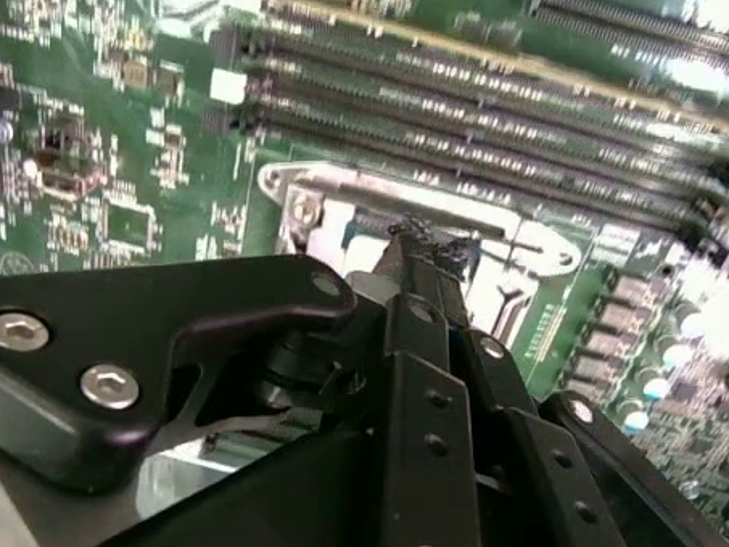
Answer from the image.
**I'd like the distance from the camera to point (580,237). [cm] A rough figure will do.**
20 cm

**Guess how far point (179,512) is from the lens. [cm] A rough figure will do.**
6 cm

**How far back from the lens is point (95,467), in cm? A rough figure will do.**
7 cm

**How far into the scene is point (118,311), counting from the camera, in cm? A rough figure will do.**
8 cm

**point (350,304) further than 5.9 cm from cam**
Yes

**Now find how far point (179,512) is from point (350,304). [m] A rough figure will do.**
0.05 m

